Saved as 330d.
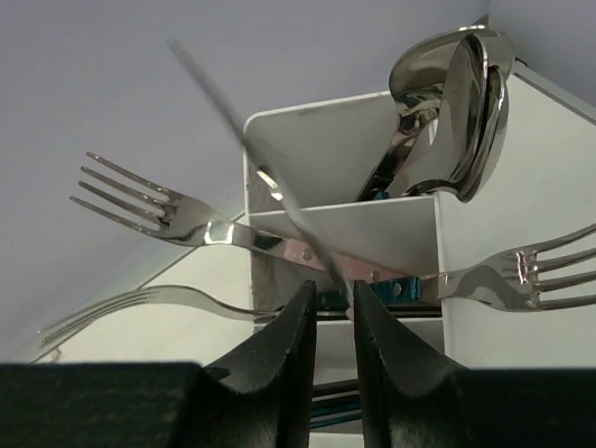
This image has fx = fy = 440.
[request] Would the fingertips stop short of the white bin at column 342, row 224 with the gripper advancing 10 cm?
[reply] No
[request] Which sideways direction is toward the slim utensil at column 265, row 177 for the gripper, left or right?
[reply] Left
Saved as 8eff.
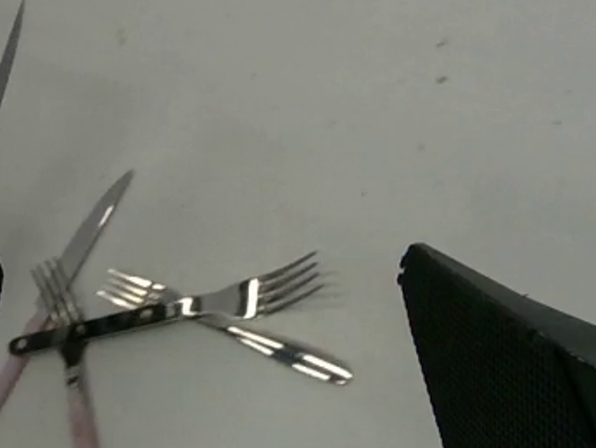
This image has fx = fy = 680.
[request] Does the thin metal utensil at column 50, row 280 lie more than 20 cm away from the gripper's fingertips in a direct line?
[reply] Yes
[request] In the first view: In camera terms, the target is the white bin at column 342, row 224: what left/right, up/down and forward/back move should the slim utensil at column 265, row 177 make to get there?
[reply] Right by 4.1 cm / down by 2.5 cm / back by 1.9 cm
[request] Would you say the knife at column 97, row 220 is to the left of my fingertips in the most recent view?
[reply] Yes
